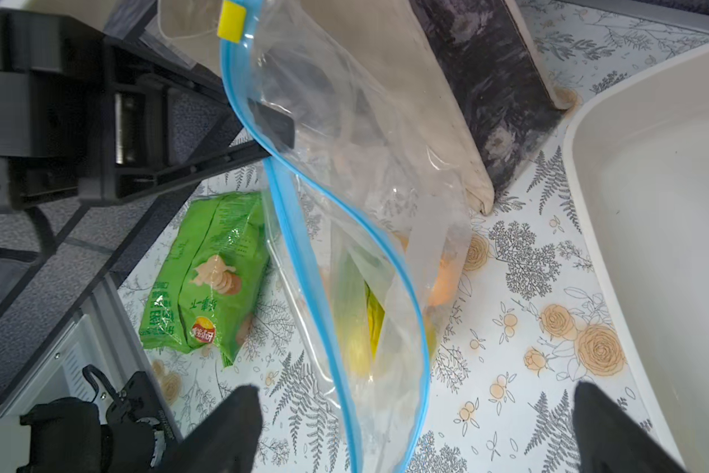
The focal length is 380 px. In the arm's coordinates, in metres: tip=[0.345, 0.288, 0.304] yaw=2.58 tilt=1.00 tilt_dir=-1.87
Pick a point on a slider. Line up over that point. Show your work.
Slider: at (232, 20)
Where the gripper would land: (533, 407)
Error right in the picture ≈ -0.078 m
Error up in the picture ≈ 0.139 m
Picture right, in the arm's axes = (cos(yaw), sin(yaw)) = (cos(2.58), sin(2.58)) = (-0.846, 0.533)
Picture up, in the arm's axes = (-sin(yaw), cos(yaw)) = (-0.533, -0.846)
Move = error right · picture right + error up · picture up = -0.078 · (-0.846, 0.533) + 0.139 · (-0.533, -0.846) = (-0.008, -0.159) m
New position = tip + move = (0.345, 0.288) + (-0.008, -0.159) = (0.337, 0.129) m
Distance to move = √((-0.008)² + (-0.159)²) = 0.159 m
Lined up before the move (within 0.02 m)? 0.159 ≥ 0.02, so no
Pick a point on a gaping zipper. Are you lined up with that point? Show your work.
Gaping zipper: at (277, 188)
Where the gripper would land: (533, 407)
Error right in the picture ≈ -0.086 m
Error up in the picture ≈ 0.089 m
Picture right, in the arm's axes = (cos(yaw), sin(yaw)) = (cos(2.58), sin(2.58)) = (-0.846, 0.533)
Picture up, in the arm's axes = (-sin(yaw), cos(yaw)) = (-0.533, -0.846)
Move = error right · picture right + error up · picture up = -0.086 · (-0.846, 0.533) + 0.089 · (-0.533, -0.846) = (0.025, -0.121) m
New position = tip + move = (0.345, 0.288) + (0.025, -0.121) = (0.370, 0.167) m
Distance to move = √(0.025² + (-0.121)²) = 0.124 m
Lined up (within 0.02 m)? 0.124 ≥ 0.02, so no
